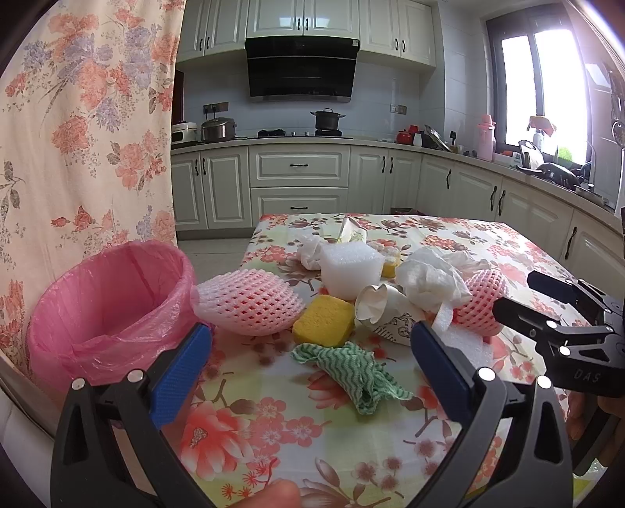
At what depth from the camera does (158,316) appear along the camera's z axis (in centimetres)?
16.5

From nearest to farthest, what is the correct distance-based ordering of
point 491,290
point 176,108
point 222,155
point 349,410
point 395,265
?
point 349,410
point 491,290
point 395,265
point 222,155
point 176,108

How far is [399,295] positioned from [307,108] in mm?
2160

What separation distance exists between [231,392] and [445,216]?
160.6cm

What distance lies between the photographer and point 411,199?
1.794m

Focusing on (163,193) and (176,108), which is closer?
(163,193)

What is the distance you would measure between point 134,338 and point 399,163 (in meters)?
1.887

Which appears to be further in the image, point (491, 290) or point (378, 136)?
point (378, 136)

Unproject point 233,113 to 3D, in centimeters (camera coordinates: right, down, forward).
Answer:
(-72.0, -133.2, 187.2)

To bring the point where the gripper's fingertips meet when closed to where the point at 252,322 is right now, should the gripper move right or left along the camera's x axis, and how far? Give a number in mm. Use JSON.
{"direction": "left", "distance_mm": 54}

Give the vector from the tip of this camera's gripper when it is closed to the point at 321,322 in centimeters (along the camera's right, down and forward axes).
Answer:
(1.1, 3.1, 10.5)

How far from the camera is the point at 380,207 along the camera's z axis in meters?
1.821

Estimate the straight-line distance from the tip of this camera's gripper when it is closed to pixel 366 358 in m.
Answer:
0.092

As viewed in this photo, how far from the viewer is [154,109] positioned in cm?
45.7

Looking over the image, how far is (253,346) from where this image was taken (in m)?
0.243

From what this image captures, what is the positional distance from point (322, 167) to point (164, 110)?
1301mm

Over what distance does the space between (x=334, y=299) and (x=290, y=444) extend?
6.32 inches

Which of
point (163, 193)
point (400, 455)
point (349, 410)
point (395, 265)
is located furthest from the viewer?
point (163, 193)

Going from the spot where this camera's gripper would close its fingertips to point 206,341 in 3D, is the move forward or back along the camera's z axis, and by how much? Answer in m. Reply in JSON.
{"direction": "back", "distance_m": 0.028}

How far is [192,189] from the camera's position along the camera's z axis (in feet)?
5.512

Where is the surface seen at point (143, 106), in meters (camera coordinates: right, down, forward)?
(-0.416, -0.375, 0.400)

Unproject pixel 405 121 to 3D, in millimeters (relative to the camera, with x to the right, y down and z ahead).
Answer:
(925, -1334, 1963)

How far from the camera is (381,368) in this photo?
195 millimetres

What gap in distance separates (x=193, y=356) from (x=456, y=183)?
1.572m

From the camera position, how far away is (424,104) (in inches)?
69.83

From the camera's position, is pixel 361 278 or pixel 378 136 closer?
pixel 361 278

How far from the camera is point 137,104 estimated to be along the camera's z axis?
37.3 centimetres
